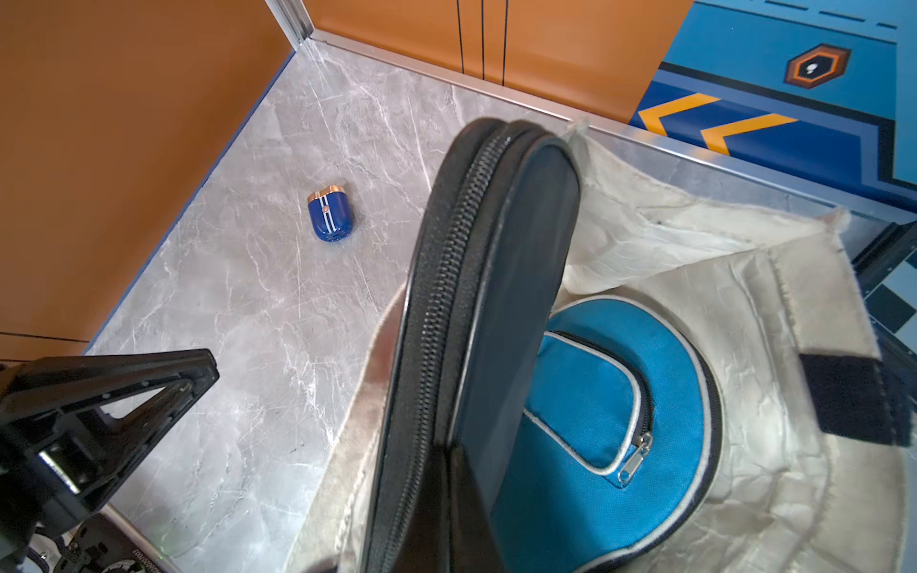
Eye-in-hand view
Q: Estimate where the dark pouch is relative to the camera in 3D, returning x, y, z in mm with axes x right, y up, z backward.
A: (-1, -44, -90)
